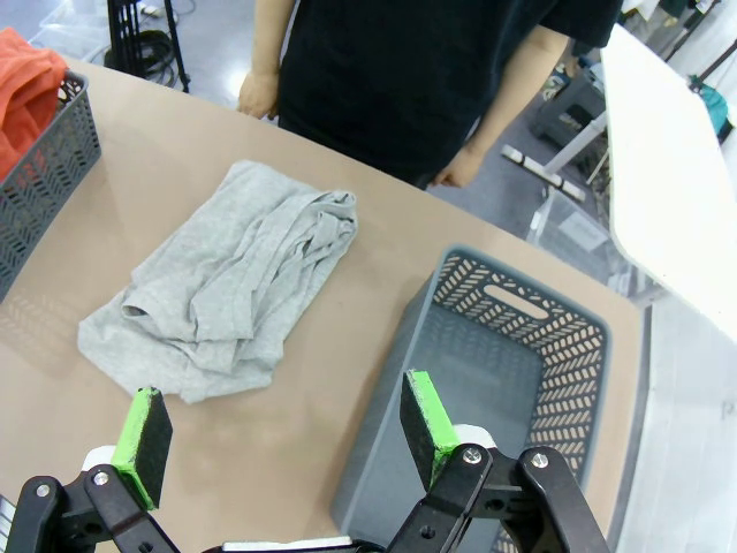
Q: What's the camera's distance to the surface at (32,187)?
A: 14.1 in.
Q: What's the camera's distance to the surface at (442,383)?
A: 18.8 in.
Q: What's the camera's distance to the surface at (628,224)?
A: 27.6 in.
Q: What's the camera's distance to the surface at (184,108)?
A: 21.0 in.
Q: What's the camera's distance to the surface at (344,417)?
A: 17.3 in.
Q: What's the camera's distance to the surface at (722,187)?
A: 37.9 in.
